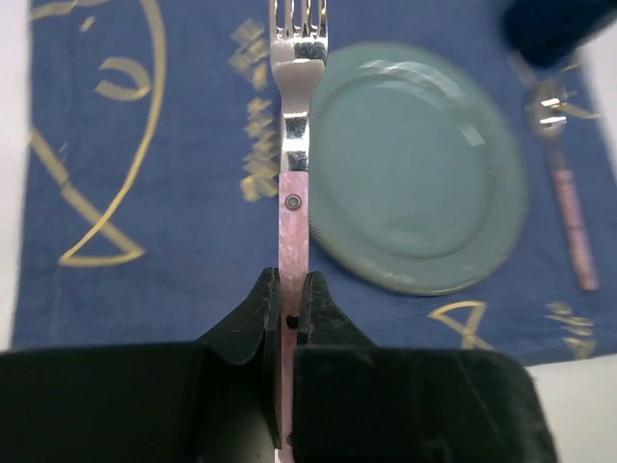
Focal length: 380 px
Query: How far is the fork at <294, 145> from where the picture was taken in centimeters?
Result: 15.0 cm
Query: camera to the plate at <415, 164> distance pls
Answer in centimeters.
Result: 31.7 cm
Query: Which is the more faraway one, the spot at pixel <457, 79> or the spot at pixel <276, 31>?
Result: The spot at pixel <457, 79>
Query: distance camera the spot at pixel <471, 204>
Answer in centimeters.
Result: 32.1 cm
